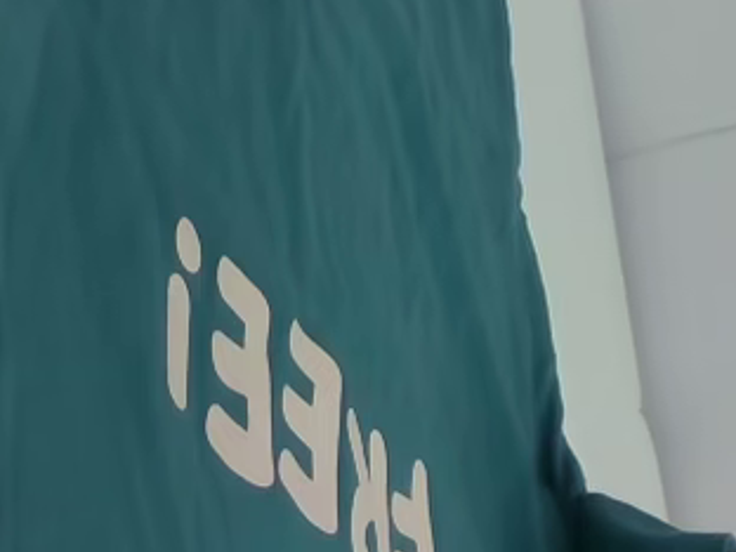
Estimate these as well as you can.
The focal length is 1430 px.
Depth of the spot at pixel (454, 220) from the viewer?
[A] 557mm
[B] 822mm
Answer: [A] 557mm
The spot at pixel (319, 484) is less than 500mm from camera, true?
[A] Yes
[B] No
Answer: [A] Yes
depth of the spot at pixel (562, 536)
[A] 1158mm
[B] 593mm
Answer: [B] 593mm
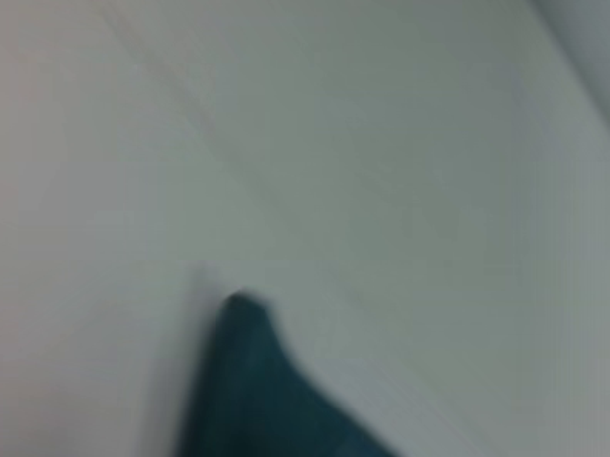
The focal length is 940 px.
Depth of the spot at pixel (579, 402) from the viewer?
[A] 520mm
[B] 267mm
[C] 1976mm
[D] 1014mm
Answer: [A] 520mm
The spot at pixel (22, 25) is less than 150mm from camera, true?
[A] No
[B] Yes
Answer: [A] No
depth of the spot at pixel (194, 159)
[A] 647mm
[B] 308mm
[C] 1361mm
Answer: [B] 308mm
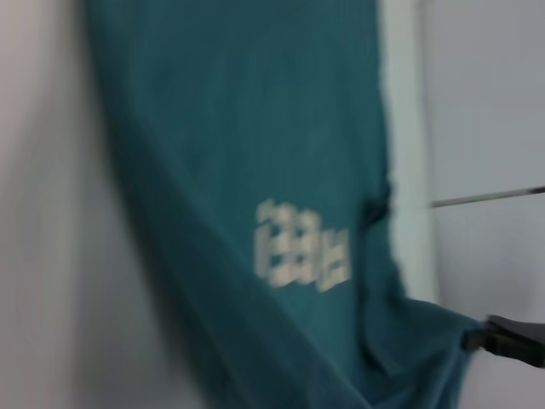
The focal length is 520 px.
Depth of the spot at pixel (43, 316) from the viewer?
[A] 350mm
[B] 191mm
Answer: [B] 191mm
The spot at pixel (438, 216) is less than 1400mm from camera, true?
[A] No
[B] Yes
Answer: [B] Yes
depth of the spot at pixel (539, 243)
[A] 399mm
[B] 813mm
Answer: [B] 813mm
